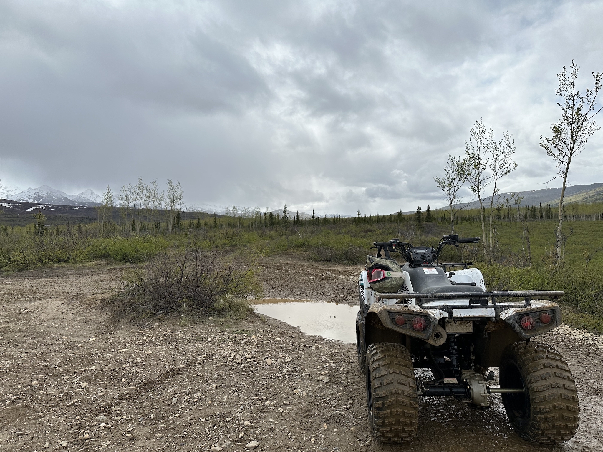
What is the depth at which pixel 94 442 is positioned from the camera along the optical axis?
275 cm

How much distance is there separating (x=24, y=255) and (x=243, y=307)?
42.0 feet

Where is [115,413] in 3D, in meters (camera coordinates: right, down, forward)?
(-1.80, 1.82, 3.20)

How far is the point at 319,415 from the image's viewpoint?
3191 mm

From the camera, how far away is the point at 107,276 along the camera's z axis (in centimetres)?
1212

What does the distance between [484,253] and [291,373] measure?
38.1ft

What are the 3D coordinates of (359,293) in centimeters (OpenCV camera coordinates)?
(75, 87, 421)

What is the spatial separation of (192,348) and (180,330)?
0.83m

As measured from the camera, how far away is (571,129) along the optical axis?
11758mm

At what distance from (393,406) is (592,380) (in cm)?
328

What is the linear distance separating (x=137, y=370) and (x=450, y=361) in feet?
11.8

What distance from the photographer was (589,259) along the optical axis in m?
9.27

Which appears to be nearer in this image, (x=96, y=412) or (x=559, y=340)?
(x=96, y=412)

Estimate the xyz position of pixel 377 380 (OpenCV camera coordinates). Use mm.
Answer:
(550, 1122, 2391)

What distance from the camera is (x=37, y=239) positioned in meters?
15.8

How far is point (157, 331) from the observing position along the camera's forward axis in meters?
5.43

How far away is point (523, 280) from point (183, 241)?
750 inches

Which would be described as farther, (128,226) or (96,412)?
(128,226)

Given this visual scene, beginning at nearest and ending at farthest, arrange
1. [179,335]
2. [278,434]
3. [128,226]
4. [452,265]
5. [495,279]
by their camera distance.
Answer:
[278,434], [452,265], [179,335], [495,279], [128,226]

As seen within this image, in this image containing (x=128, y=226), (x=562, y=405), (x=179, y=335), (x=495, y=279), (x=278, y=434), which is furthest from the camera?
(x=128, y=226)

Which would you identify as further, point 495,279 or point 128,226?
point 128,226

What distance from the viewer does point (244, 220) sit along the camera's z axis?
64500 mm

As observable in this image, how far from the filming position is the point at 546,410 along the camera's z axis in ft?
7.74
